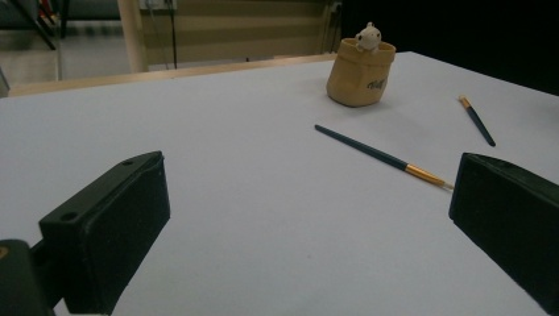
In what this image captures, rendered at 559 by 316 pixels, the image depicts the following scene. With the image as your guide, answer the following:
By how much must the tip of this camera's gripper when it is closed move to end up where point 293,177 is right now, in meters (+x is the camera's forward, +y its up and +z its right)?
(0.144, -0.015, 0.003)

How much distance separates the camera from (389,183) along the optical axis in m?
0.261

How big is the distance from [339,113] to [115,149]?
26.1 cm

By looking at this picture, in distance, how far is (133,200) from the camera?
0.073 m

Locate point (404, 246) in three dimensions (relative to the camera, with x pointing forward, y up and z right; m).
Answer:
(0.202, -0.063, 0.088)

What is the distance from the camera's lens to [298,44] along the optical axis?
6.302 feet

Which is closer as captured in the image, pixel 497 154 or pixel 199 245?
pixel 199 245

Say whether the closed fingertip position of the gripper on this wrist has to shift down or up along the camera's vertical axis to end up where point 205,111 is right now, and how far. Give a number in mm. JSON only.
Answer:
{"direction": "up", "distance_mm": 58}

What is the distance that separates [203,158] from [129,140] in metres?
0.077

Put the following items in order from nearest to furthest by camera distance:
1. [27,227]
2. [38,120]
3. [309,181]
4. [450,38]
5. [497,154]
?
[27,227] < [309,181] < [38,120] < [497,154] < [450,38]

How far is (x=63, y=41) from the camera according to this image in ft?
9.012

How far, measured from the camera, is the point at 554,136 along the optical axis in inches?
14.97

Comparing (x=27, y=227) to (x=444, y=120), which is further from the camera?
(x=444, y=120)

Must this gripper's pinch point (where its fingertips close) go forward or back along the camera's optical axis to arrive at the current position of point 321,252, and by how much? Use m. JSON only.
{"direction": "forward", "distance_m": 0.081}

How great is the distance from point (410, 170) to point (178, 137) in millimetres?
230

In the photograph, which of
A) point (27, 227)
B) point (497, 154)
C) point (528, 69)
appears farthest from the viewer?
point (528, 69)

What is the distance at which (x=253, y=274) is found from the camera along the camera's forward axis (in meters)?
0.174

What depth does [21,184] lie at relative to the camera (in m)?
0.212

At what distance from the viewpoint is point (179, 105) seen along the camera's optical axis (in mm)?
349

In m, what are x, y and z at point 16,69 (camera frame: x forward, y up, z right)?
(2.106, 0.661, -1.948)

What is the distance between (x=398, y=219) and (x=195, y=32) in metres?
1.591

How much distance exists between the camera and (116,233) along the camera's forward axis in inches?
2.58

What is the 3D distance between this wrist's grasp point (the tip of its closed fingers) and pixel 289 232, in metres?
0.105

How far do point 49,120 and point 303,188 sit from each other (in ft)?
0.872

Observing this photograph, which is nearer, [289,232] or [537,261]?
[537,261]

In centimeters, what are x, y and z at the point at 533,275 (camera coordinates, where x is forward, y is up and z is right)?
(6.7, -2.8, 6.0)

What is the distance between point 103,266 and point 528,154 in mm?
427
